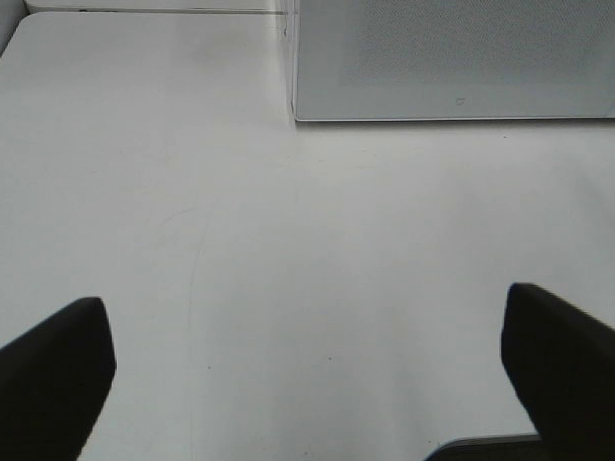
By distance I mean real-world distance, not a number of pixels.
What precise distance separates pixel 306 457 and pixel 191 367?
0.339 ft

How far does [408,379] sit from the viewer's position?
1.218 feet

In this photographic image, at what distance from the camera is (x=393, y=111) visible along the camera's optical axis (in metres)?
0.525

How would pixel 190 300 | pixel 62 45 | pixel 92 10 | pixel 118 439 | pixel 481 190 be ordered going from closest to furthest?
pixel 118 439 → pixel 190 300 → pixel 481 190 → pixel 62 45 → pixel 92 10

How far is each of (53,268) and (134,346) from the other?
0.106 m

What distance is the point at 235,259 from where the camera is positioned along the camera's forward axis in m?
0.431

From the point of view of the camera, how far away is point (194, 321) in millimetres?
393

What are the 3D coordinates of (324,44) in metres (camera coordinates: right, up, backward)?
(0.016, 0.171, -0.452)

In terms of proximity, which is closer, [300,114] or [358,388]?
[358,388]

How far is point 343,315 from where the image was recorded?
401mm

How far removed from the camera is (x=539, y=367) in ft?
0.352

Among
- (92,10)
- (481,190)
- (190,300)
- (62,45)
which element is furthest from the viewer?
(92,10)

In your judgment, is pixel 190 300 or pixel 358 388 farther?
pixel 190 300

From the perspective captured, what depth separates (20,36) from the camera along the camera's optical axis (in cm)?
62.5

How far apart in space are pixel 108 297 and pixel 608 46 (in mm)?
516

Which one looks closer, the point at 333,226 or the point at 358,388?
the point at 358,388

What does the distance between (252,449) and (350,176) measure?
266 millimetres

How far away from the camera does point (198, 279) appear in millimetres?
417

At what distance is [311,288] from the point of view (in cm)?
41.5

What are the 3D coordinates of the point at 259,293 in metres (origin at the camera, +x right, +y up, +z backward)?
(-0.040, -0.052, -0.411)

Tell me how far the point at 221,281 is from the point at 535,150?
1.170 ft

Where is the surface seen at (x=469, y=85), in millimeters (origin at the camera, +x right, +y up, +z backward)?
(166, 149, -506)

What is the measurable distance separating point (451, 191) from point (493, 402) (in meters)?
0.204
